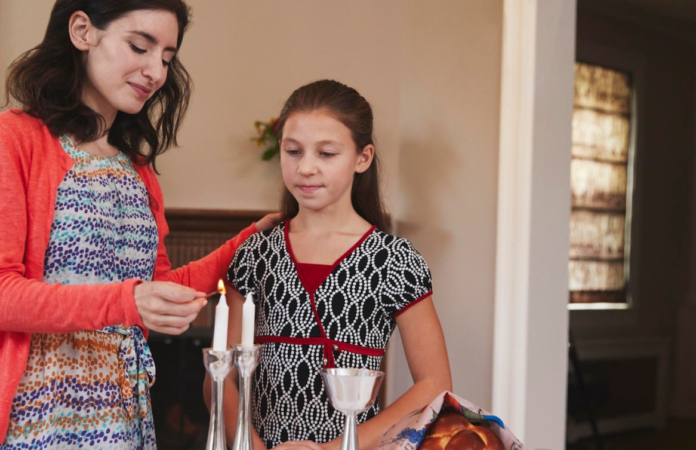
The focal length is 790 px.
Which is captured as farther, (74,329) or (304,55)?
(304,55)

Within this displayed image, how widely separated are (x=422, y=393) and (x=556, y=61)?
137 cm

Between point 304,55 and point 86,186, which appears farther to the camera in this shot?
point 304,55

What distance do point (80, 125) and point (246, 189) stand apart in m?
1.81

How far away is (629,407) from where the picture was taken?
19.7 feet

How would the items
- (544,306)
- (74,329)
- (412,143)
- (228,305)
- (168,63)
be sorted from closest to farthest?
(74,329)
(168,63)
(228,305)
(544,306)
(412,143)

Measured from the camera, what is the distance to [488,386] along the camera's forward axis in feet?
8.22

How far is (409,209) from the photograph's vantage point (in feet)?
9.78

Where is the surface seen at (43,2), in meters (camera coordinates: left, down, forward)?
(1.07, -0.78, 2.77)

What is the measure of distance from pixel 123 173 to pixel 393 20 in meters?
2.04

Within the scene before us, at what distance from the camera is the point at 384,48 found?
3.22 m

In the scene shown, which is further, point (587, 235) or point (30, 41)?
point (587, 235)

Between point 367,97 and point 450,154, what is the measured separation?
0.62 meters

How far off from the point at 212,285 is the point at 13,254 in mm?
530

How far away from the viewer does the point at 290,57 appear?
3.19m

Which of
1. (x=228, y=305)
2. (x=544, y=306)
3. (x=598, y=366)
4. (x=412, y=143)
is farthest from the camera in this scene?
(x=598, y=366)

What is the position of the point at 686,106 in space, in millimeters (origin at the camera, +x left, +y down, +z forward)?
(-2834, -994, 6654)

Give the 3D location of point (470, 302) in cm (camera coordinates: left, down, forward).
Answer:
(-40, 26, 260)

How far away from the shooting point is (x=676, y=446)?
215 inches

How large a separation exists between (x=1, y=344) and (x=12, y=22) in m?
1.87

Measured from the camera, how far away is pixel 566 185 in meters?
2.47

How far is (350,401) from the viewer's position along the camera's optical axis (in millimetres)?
1018

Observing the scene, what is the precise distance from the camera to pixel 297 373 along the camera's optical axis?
4.97 feet
